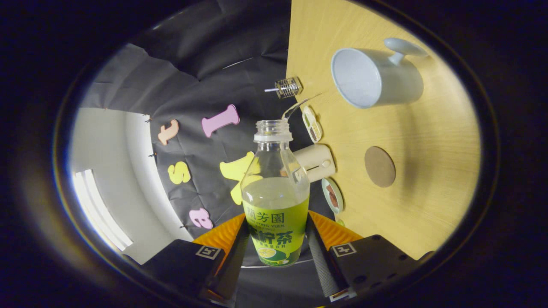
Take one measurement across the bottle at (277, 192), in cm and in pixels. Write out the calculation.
Physical size ≈ 5.0 cm
Edges: (242, 195), (309, 191)
Apparent size = sqrt((309 - 242)^2 + (195 - 191)^2) = 67 px
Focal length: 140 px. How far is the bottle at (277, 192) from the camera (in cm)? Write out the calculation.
Distance = focal length * physical size / apparent size = 140 * 5.0 / 67 = 10.4 cm
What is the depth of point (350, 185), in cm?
50.9
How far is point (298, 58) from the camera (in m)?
0.423
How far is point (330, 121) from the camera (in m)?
0.484
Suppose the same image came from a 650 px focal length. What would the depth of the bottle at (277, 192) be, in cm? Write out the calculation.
Distance = focal length * physical size / apparent size = 650 * 5.0 / 67 = 48.5 cm
